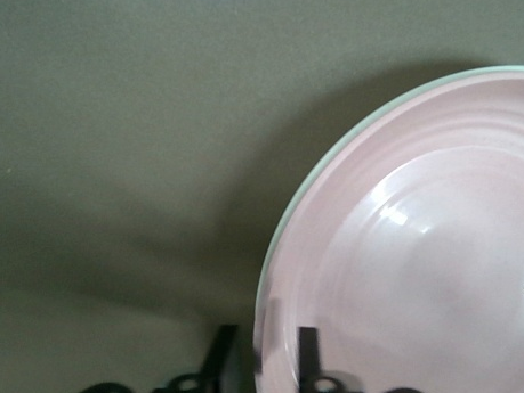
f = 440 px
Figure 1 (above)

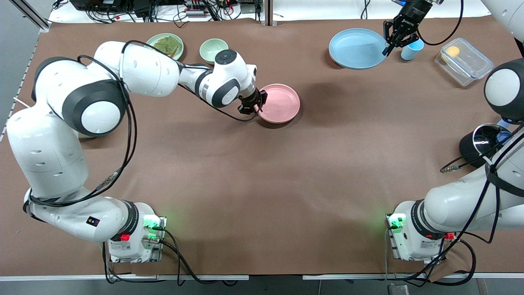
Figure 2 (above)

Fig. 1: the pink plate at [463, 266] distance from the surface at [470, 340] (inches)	1.5
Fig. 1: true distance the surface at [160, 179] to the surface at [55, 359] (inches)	3.5
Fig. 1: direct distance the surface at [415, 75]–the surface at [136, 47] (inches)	4.2
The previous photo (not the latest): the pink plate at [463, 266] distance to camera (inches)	7.4
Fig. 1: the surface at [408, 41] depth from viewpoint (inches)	6.7
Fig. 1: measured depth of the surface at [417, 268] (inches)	7.3
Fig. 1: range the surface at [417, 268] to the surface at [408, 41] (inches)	3.7
